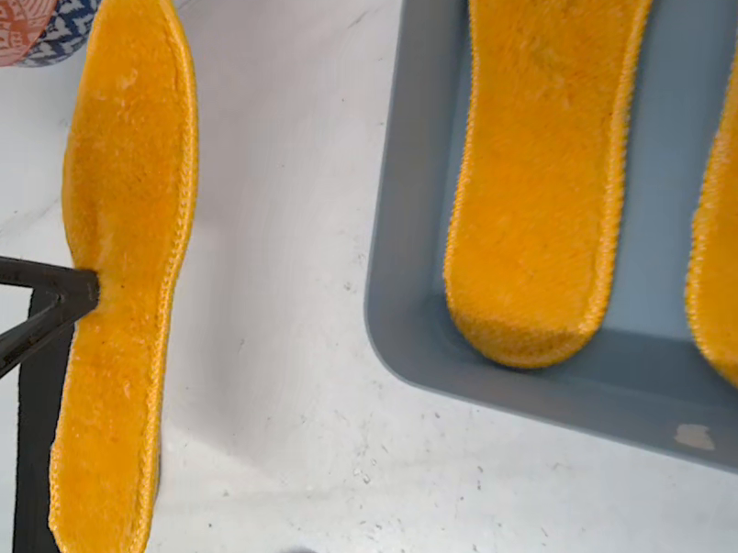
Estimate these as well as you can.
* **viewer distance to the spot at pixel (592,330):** 9 in
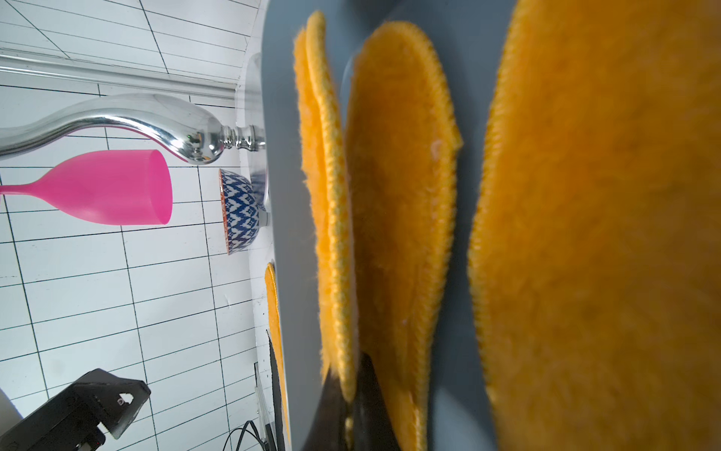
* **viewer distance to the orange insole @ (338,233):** 3 in
